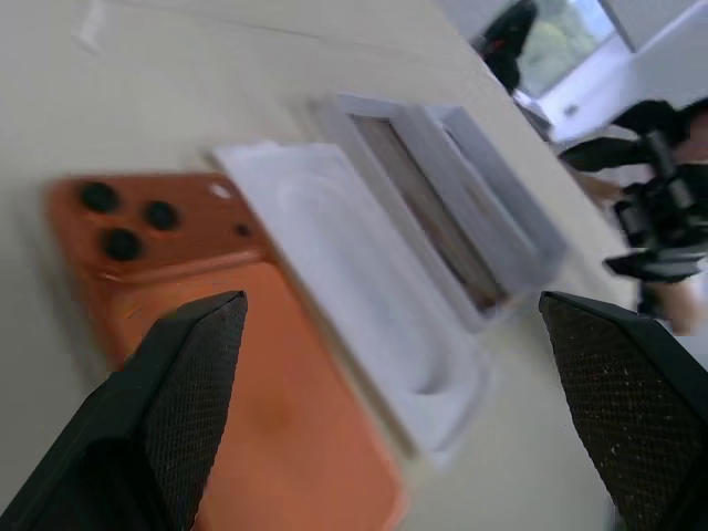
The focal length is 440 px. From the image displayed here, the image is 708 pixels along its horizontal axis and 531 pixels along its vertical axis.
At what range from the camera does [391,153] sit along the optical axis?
32.4cm

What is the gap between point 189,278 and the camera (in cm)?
15.5

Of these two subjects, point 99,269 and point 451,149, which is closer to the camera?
point 99,269

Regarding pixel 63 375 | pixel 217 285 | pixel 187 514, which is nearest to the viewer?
pixel 187 514

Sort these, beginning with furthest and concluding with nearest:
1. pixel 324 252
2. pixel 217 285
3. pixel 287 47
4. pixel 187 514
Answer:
pixel 287 47 > pixel 324 252 > pixel 217 285 > pixel 187 514

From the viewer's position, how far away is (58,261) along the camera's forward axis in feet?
0.440

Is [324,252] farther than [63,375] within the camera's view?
Yes

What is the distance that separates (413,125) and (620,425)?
0.320m

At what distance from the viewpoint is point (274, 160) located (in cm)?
22.9

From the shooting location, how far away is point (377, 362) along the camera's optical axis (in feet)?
0.653

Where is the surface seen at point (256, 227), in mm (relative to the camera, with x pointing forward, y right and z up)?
(186, -42, 17)

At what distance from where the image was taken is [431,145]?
0.349m

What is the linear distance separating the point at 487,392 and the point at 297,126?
0.189 metres

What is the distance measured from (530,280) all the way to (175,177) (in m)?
0.273

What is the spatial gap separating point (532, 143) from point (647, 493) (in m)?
0.657

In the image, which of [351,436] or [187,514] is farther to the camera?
[351,436]

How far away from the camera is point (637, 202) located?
350 mm

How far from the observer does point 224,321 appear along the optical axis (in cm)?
8.8

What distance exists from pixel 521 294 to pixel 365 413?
0.214 metres

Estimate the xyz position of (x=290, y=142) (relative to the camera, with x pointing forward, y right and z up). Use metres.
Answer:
(0.249, -0.036, 0.072)

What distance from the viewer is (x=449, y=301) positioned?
268mm

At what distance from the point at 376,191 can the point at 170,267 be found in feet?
0.523

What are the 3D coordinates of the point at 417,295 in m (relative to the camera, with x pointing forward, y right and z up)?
(0.249, 0.036, -0.016)
